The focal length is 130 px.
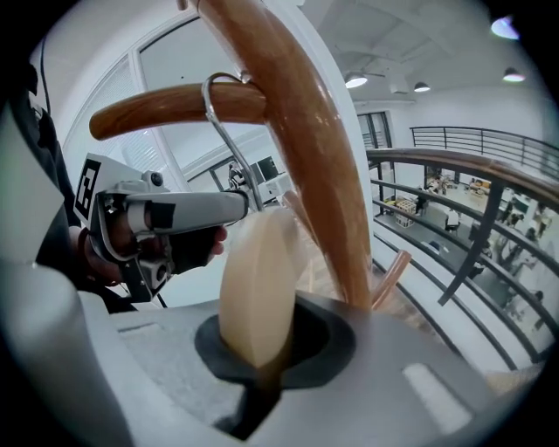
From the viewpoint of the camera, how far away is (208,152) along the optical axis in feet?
9.28

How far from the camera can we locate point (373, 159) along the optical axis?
2.402 ft

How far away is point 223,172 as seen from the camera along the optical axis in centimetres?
334.4

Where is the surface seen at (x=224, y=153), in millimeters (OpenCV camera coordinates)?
(-1439, -1790, 3003)

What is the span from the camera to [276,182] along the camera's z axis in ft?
9.55

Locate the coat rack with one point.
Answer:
(306, 149)

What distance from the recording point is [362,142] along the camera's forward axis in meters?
0.66

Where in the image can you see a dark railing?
(454, 166)

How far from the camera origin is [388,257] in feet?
3.25

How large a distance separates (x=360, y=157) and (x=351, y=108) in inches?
11.93

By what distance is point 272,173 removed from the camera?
9.299 ft

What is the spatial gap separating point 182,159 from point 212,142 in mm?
881

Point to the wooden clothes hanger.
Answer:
(254, 292)

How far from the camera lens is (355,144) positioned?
26.11 inches

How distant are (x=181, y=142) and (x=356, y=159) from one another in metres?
3.71

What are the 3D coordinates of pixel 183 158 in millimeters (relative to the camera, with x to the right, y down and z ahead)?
(-2406, -1612, 2669)

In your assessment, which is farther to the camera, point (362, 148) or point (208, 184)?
point (208, 184)

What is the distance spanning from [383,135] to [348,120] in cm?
563.8
